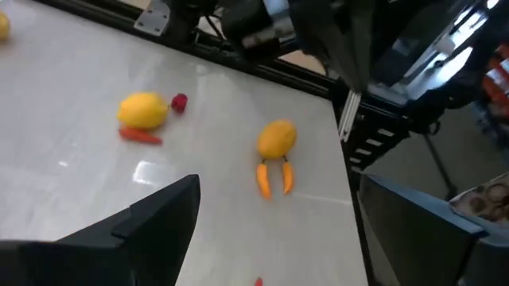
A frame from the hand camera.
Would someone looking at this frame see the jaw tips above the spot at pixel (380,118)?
No.

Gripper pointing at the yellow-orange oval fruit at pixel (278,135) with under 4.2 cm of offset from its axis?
No

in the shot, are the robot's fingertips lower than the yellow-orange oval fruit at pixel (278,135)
Yes.

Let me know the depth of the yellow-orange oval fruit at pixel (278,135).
Maybe 39.8 cm.

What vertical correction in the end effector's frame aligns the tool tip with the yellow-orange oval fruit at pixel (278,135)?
You'd move 6.6 cm down.

